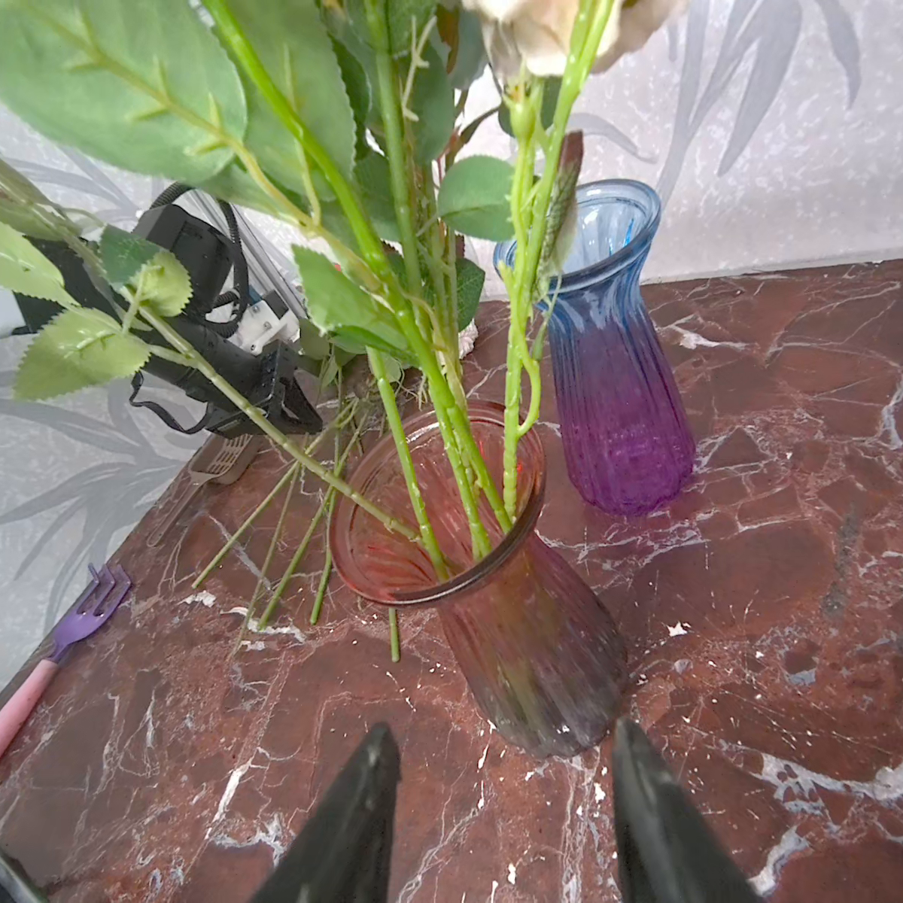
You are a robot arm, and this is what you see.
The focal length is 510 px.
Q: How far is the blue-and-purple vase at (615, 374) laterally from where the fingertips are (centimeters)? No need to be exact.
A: 8 cm to the right, roughly.
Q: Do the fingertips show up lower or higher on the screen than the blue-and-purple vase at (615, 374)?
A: The fingertips are lower in the frame.
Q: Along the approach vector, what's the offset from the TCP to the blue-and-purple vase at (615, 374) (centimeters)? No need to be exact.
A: Something like 26 cm.
